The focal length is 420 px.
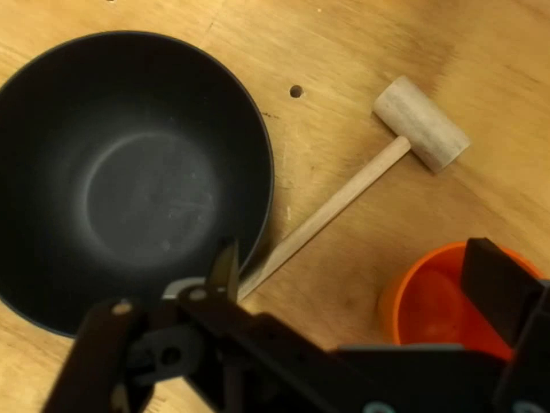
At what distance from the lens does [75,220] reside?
0.943 feet

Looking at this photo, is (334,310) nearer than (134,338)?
No

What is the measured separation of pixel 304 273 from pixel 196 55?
0.15 meters

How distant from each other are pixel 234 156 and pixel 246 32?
0.345 feet

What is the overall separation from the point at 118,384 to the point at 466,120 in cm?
28.8

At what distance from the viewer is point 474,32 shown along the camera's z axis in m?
0.31

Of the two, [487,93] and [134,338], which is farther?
[487,93]

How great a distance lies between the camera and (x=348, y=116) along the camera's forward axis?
0.30 m

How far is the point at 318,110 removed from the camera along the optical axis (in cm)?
30.4

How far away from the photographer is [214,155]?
11.54 inches

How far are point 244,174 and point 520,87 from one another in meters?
0.21

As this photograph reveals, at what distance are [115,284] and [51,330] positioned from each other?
5.9 cm

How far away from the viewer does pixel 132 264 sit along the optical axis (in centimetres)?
28.6

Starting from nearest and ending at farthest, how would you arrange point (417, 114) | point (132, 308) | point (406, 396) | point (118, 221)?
point (406, 396) < point (132, 308) < point (417, 114) < point (118, 221)

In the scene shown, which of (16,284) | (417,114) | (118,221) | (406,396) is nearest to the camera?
(406,396)

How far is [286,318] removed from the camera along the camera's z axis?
0.28m

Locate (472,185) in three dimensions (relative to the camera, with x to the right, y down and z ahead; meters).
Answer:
(0.136, -0.014, 0.290)

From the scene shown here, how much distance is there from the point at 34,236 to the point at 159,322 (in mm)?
193

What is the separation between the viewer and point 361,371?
8.5cm

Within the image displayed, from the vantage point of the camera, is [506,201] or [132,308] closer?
[132,308]

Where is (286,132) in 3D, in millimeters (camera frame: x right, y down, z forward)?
(8, -53, 302)

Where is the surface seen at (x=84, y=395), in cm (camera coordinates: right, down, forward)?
(-3.6, 3.6, 7.9)

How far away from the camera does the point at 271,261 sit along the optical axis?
27.5cm
